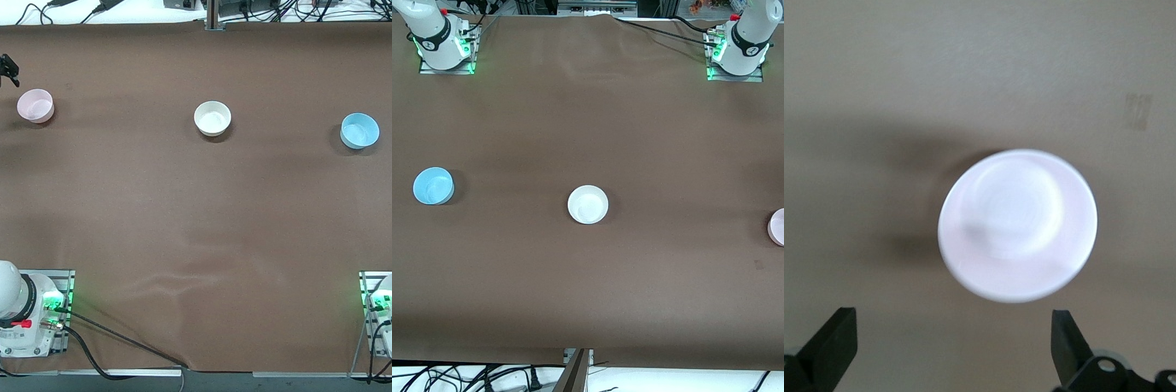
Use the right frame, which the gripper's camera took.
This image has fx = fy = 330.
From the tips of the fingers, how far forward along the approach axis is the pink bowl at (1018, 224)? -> 13.1 cm.
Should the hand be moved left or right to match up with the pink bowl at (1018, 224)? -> Right.
